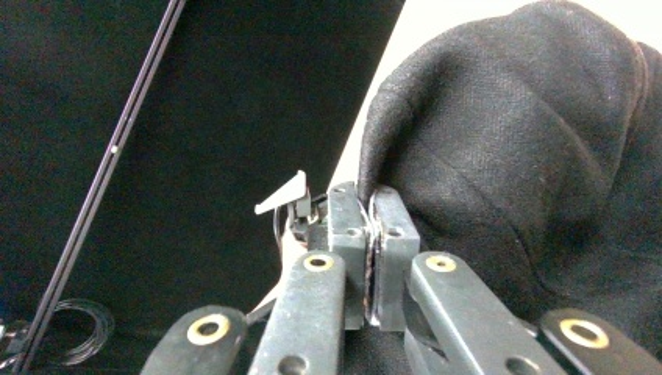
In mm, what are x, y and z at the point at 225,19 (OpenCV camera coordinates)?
(-363, -580, 1169)

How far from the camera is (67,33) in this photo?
3.217 ft

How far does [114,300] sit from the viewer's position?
49.14 inches

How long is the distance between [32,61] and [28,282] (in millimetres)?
691

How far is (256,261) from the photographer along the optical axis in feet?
4.794

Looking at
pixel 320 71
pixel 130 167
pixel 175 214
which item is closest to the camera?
pixel 130 167

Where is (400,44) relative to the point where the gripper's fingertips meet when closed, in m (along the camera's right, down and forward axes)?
(0.137, -0.304, 0.594)

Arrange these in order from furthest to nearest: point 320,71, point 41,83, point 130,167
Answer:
point 320,71, point 130,167, point 41,83

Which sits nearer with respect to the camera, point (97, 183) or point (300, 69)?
point (97, 183)

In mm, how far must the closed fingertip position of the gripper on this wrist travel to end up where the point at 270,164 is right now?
1291

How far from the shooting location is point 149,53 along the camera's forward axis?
1066 millimetres

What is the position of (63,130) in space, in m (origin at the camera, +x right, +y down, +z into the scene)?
(-0.818, -0.174, 1.031)

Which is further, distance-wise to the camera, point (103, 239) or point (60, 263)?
point (103, 239)

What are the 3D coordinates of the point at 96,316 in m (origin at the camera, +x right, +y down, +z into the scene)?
(-0.851, 0.469, 1.222)

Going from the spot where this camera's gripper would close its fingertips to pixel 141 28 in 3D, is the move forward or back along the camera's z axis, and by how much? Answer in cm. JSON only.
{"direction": "forward", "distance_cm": 94.0}

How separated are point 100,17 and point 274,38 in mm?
542

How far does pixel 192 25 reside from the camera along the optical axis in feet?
3.697

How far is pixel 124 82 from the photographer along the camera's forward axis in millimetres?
1067

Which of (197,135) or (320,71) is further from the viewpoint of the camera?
(320,71)

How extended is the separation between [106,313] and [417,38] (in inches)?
54.12

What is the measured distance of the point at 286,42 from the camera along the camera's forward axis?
1284 mm

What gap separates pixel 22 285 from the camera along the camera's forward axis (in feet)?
3.576

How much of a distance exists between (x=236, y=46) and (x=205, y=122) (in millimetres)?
295

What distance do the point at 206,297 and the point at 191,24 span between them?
1041mm

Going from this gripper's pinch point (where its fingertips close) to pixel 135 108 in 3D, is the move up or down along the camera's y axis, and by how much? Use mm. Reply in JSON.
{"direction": "up", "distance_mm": 257}

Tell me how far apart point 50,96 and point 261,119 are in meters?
0.645

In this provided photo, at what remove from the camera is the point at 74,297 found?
118.3 centimetres
